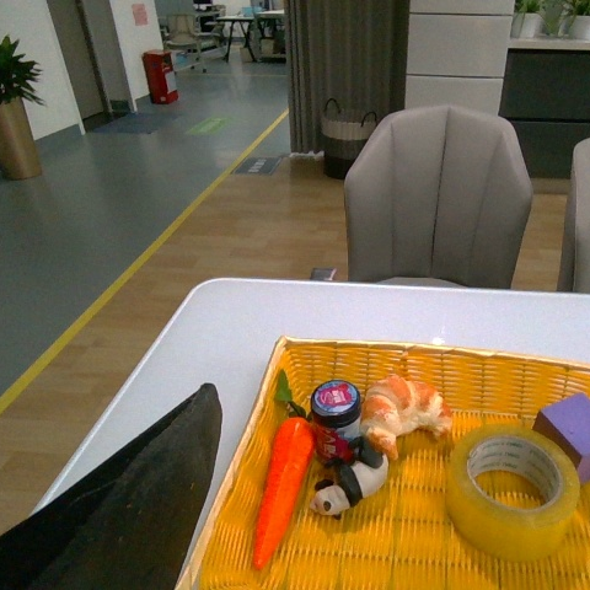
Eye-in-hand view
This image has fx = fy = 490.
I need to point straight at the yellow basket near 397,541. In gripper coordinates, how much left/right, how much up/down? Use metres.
right 0.017 metres, down 0.319 metres
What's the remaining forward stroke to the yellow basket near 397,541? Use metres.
0.183 metres
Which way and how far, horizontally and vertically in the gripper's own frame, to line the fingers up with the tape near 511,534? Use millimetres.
right 106 millimetres, down 284 millimetres
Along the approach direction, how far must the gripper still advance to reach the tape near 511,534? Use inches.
6.5 inches
